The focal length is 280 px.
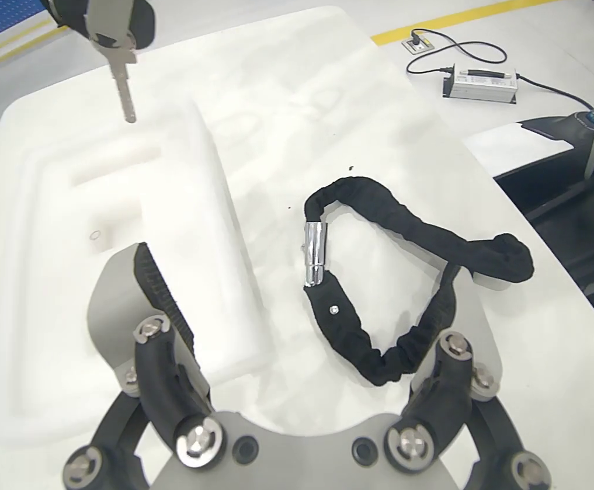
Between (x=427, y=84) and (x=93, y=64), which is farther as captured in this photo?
(x=93, y=64)

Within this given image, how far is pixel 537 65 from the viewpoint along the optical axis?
118.0cm

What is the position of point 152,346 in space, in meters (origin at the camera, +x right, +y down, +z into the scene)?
(-0.043, 0.030, 0.082)

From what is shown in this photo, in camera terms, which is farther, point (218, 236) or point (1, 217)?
point (1, 217)

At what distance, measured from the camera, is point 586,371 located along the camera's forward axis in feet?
0.61

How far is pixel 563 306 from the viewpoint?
0.21 meters

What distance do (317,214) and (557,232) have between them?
0.59 meters

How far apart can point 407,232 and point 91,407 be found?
26.9 centimetres

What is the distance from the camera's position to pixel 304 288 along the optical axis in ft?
0.73

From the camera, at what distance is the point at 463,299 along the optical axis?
97 millimetres

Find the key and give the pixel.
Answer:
(122, 86)

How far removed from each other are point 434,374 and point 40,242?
34.2 centimetres

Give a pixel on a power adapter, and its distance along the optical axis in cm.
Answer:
(479, 83), 107.4 cm

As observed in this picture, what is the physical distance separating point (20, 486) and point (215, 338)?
0.675 feet

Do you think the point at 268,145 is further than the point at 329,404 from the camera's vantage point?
Yes

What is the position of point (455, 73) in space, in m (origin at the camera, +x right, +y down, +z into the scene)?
(0.654, -0.706, 1.114)

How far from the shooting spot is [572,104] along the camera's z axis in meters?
1.04

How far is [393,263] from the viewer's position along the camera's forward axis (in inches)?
9.71

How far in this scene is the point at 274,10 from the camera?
1.67 meters
